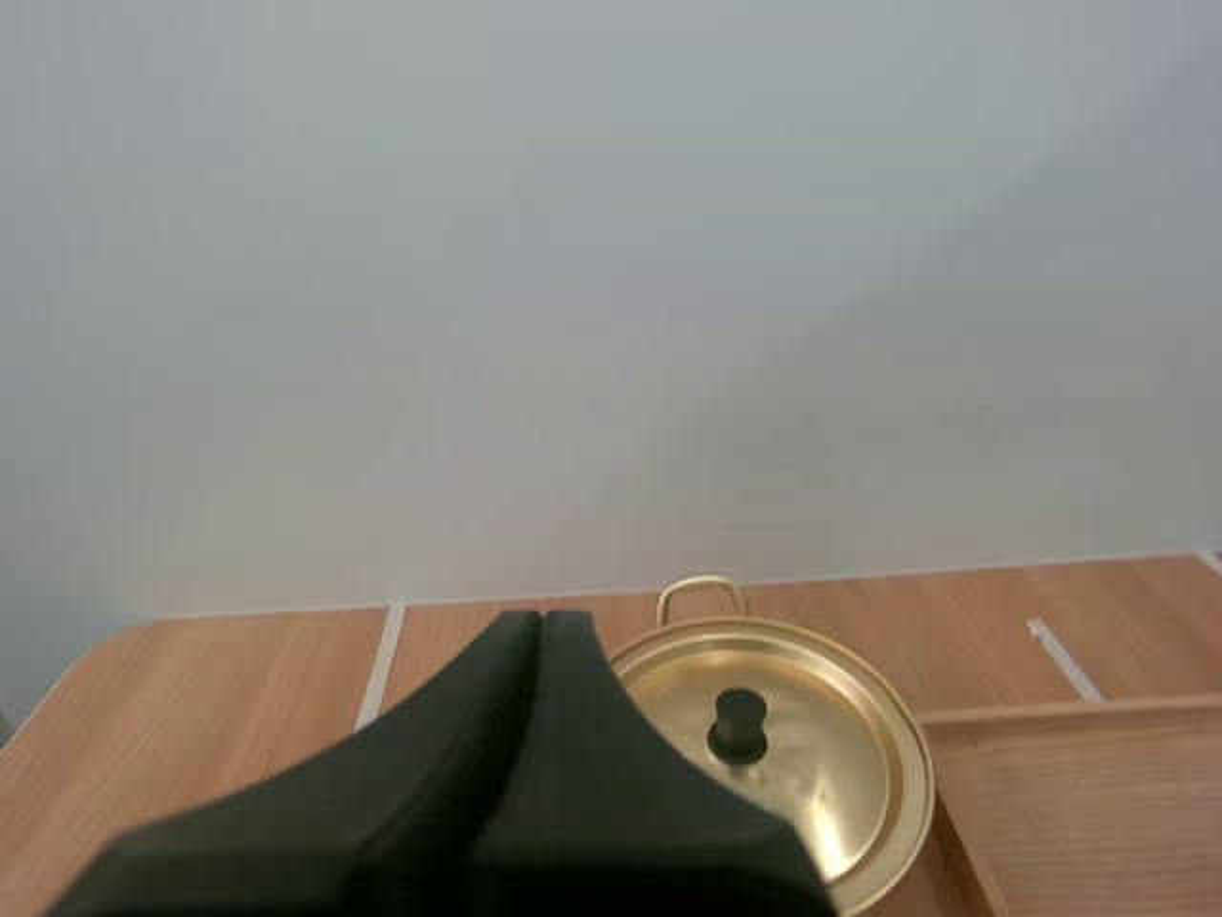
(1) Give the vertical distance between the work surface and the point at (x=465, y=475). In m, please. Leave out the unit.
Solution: 0.11
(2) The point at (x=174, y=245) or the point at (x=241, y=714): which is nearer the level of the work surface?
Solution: point at (x=241, y=714)
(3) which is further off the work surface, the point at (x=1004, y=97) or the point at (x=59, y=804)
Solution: point at (x=1004, y=97)
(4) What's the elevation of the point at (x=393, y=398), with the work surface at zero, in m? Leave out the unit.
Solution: 0.17
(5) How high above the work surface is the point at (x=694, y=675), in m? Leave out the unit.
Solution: 0.07
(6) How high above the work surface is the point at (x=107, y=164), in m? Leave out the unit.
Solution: 0.31
